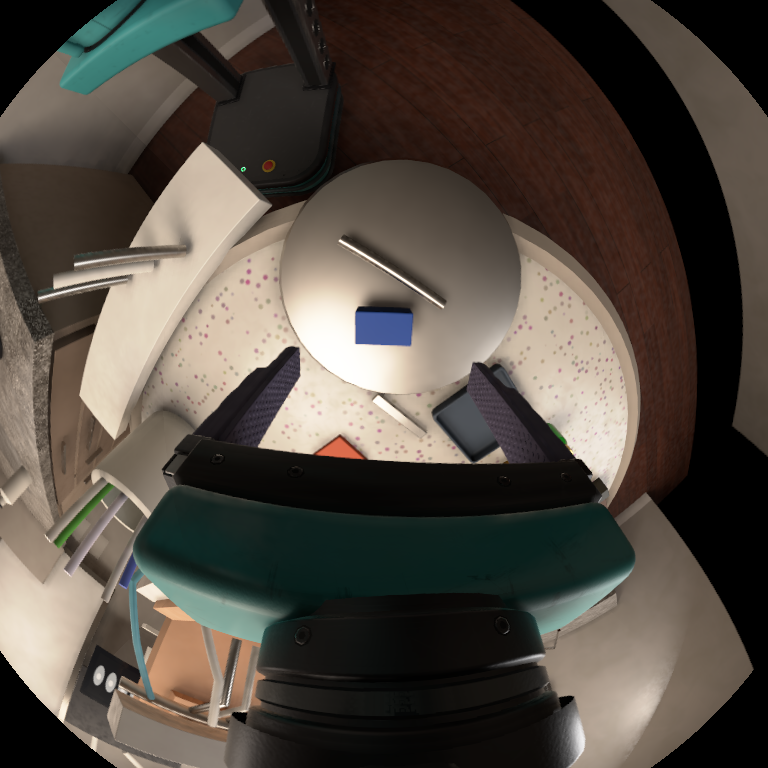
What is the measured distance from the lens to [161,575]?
36mm

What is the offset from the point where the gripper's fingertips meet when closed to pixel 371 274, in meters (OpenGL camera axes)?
(-0.019, 0.141, -0.164)

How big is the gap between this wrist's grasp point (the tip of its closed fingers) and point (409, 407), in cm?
29.3

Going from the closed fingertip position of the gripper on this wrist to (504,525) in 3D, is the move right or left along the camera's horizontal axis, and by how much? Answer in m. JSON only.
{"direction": "right", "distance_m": 0.027}

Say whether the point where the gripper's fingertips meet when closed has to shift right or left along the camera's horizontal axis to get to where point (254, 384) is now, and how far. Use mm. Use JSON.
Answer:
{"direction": "left", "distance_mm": 69}

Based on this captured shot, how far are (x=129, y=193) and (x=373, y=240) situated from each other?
144.0 cm

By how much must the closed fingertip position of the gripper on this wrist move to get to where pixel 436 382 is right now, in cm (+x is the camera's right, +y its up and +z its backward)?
(8.2, -0.9, -23.6)

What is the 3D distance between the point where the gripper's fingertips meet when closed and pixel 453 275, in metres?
0.239

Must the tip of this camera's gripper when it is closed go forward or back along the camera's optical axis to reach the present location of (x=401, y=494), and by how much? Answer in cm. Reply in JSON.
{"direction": "back", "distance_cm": 14.1}

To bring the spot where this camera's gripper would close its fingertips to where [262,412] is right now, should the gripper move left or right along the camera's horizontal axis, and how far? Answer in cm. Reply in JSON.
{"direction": "left", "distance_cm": 6.2}

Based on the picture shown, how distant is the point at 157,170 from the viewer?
81.0 cm

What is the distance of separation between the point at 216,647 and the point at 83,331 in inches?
70.42

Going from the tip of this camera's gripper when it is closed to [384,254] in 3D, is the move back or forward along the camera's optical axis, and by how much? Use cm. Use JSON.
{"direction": "forward", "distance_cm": 15.2}

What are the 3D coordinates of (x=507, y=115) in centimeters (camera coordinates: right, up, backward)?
(56.3, 122.3, -77.5)

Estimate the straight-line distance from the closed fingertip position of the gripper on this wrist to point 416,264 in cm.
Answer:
22.6

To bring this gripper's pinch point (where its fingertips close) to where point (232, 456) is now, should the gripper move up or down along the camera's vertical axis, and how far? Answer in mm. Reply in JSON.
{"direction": "down", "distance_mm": 32}

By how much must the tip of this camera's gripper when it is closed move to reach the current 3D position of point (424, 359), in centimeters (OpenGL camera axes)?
(6.0, 2.6, -21.8)

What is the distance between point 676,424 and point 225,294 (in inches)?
123.83

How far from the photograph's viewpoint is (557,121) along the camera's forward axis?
0.751 meters

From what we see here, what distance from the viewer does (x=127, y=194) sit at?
703 millimetres
